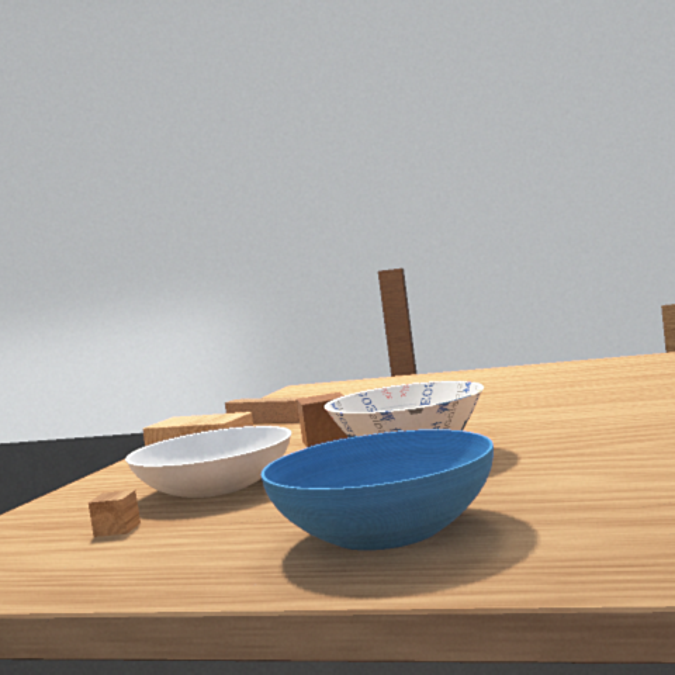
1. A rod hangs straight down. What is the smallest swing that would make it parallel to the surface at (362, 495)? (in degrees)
Roughly 7°.
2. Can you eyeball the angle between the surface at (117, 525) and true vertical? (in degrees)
Roughly 0°.
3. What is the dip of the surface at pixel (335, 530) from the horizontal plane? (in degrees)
Roughly 48°.
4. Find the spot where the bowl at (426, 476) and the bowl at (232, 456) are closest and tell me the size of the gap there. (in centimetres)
Roughly 10.0 cm.
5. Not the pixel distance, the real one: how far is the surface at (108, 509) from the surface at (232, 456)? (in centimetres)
Roughly 10.7 cm.
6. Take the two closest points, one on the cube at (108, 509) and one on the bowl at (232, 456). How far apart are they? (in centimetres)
Roughly 3.0 cm.
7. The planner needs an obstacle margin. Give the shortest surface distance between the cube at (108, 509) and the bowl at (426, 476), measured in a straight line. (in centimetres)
Roughly 14.2 cm.
